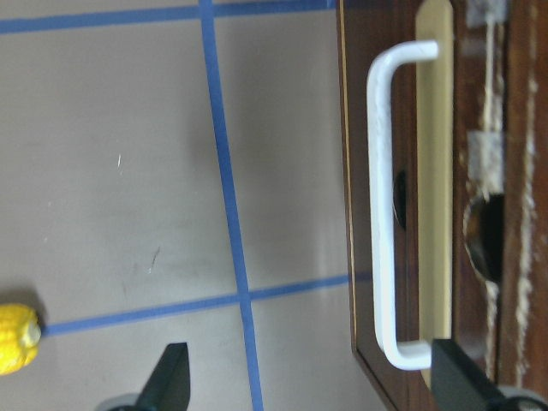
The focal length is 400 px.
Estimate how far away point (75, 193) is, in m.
0.327
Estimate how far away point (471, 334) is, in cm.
19.9
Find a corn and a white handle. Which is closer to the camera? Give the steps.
Corn: at (20, 330), depth: about 32.0 cm
White handle: at (413, 354), depth: about 22.6 cm
Depths: 22.6 < 32.0
Closer to the camera: white handle
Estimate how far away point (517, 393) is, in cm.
18.0
